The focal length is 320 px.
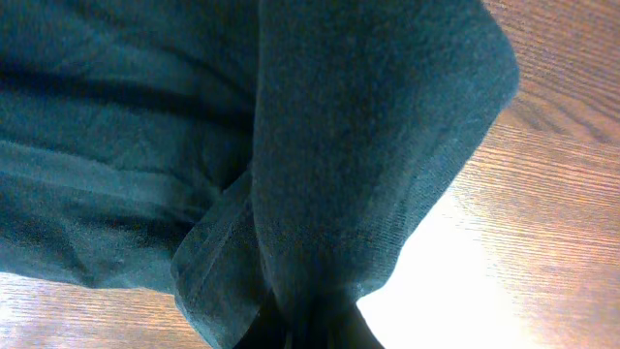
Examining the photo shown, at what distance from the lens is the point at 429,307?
24.1 cm

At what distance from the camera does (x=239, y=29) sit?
144 mm

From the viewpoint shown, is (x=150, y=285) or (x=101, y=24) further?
(x=150, y=285)

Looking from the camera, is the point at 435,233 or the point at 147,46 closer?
the point at 147,46

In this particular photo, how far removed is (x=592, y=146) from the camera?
202 millimetres

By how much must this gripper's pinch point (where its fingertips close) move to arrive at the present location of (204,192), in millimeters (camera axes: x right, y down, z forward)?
(-54, -25, 72)

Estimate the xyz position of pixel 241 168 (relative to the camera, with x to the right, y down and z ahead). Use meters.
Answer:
(-0.034, -0.003, 0.165)

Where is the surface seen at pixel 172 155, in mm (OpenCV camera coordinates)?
(-68, -9, 158)

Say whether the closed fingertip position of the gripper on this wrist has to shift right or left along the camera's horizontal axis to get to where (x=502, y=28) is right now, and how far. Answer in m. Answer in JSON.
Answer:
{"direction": "right", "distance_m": 0.103}

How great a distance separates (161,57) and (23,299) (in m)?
0.170

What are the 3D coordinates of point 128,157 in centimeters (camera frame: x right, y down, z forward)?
(-8.8, -0.8, 15.4)

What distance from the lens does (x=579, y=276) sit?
25.1 cm

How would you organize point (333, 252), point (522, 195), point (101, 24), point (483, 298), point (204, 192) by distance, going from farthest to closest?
point (483, 298), point (522, 195), point (204, 192), point (101, 24), point (333, 252)

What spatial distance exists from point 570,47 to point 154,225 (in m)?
0.251

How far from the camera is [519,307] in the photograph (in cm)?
25.6

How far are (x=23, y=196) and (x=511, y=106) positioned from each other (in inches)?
10.67

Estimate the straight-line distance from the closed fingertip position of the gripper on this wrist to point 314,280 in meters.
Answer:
0.007

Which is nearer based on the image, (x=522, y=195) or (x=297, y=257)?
(x=297, y=257)

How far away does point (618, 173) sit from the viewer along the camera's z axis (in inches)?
8.42

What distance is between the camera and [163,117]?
0.152 metres

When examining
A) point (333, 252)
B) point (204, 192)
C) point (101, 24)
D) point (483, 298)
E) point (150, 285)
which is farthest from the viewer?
point (483, 298)

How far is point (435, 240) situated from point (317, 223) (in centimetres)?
14.6

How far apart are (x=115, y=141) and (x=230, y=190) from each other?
5.9 cm

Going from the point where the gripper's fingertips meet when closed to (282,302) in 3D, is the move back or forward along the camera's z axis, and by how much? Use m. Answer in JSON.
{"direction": "back", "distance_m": 0.024}

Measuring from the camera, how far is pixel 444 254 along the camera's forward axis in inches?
8.71

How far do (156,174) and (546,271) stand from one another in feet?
0.944

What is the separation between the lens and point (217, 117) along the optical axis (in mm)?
158
